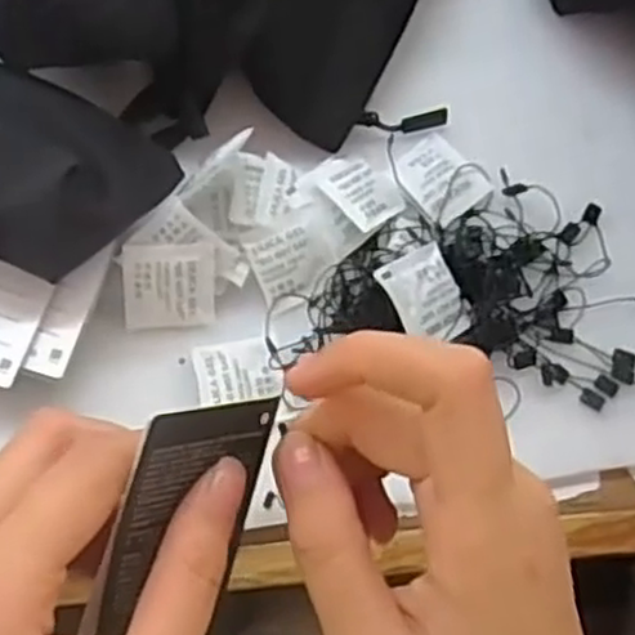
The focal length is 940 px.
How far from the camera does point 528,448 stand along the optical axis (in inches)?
17.25

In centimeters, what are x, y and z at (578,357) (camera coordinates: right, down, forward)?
(11.8, 1.8, 44.6)

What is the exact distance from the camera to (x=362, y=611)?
22.8cm

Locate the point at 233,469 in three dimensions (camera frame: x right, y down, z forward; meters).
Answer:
(-0.022, 0.039, 0.242)

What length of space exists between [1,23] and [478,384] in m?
0.300

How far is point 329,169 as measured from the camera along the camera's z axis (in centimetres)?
45.0

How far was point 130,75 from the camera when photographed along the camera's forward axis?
0.458 metres

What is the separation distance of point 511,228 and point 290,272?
0.362ft

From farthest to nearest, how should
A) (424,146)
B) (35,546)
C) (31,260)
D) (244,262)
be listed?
(424,146) → (244,262) → (31,260) → (35,546)

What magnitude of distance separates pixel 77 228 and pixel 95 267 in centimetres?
3.3

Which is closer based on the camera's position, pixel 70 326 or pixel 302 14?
pixel 70 326

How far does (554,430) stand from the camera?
43.9 cm

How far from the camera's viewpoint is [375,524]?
26.0 cm

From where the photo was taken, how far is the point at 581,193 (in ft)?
1.563

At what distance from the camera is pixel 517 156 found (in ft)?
1.564

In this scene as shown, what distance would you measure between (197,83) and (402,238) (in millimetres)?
121

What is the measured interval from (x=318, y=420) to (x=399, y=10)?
30.8 cm

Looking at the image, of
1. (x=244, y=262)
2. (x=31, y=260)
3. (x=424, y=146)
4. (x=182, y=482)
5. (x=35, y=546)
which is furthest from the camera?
(x=424, y=146)

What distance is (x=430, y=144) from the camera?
47.1cm

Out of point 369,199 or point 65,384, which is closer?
point 65,384

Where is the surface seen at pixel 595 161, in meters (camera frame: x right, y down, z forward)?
(0.136, -0.077, 0.481)

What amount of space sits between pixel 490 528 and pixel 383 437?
0.035 meters

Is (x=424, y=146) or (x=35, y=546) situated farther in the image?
(x=424, y=146)
